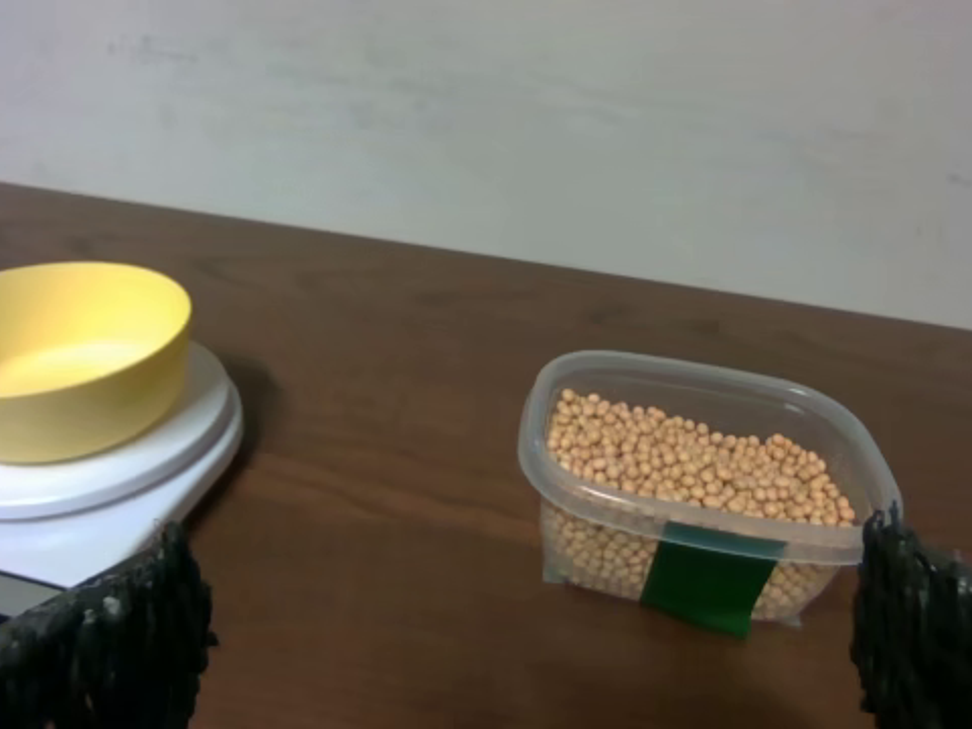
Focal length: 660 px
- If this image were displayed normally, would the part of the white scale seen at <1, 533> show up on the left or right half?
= left
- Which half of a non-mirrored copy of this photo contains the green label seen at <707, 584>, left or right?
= right
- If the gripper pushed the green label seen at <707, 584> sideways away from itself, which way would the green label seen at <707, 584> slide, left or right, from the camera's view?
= right
